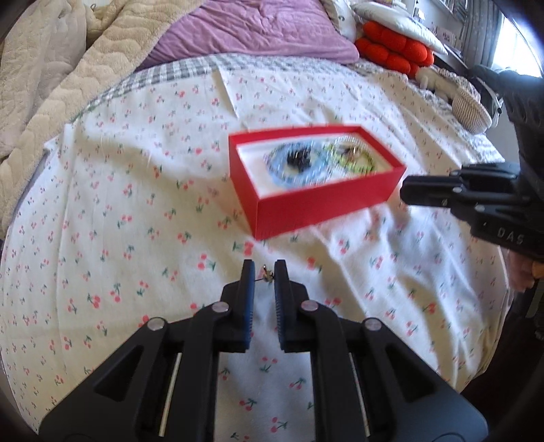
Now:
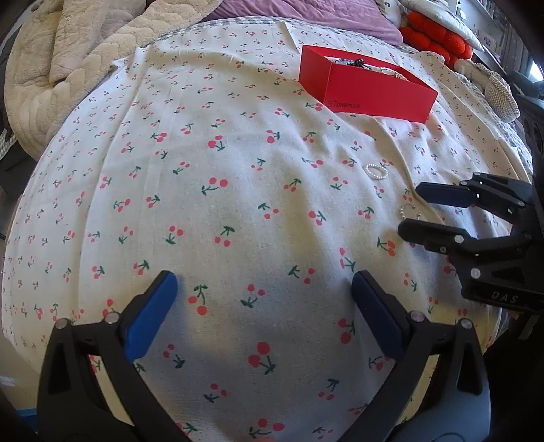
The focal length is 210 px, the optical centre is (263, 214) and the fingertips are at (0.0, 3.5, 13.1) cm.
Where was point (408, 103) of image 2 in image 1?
[366, 193]
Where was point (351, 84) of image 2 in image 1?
[288, 207]
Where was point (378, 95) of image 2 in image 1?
[325, 201]
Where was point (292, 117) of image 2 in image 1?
[218, 269]
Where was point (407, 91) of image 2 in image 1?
[362, 185]
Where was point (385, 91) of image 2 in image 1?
[334, 195]
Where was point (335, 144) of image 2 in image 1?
[267, 302]
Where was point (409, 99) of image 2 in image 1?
[366, 190]
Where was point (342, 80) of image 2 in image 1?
[274, 209]
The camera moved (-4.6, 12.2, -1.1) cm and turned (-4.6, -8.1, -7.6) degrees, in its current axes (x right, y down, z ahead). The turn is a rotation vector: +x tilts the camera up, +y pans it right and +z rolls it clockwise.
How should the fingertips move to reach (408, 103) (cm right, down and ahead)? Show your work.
In image 1: (366, 193)
Lens distortion: too large to triangulate
Estimated depth ≈ 19.0 cm
Right of the camera ≈ 18.5 cm
Down from the camera ≈ -14.0 cm
Offset = (right, down, depth) − fingertips = (18.5, -14.0, 19.0) − (0.0, 3.5, 13.1) = (18.5, -17.5, 5.9) cm
If I closed now, would that point be between the fingertips? no
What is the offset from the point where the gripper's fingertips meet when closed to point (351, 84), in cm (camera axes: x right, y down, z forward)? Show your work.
In image 1: (288, 207)
Lens distortion: too large to triangulate
Estimated depth ≈ 17.2 cm
Right of the camera ≈ 9.1 cm
Down from the camera ≈ -13.4 cm
Offset = (right, down, depth) − fingertips = (9.1, -13.4, 17.2) − (0.0, 3.5, 13.1) = (9.1, -16.9, 4.1) cm
If I closed now, would that point be between the fingertips? no
